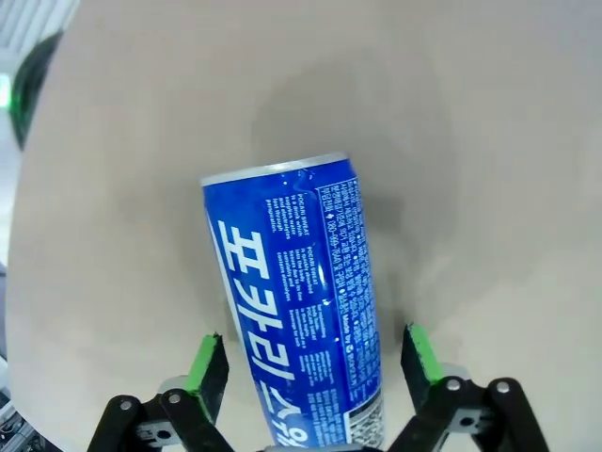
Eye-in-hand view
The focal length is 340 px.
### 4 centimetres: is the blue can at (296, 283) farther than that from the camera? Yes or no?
yes

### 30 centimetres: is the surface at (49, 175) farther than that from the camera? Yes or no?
no

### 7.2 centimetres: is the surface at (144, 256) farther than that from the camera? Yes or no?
yes

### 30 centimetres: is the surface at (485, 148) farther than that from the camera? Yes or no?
no

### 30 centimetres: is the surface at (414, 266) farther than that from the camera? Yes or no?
no

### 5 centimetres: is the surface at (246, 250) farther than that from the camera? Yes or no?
yes

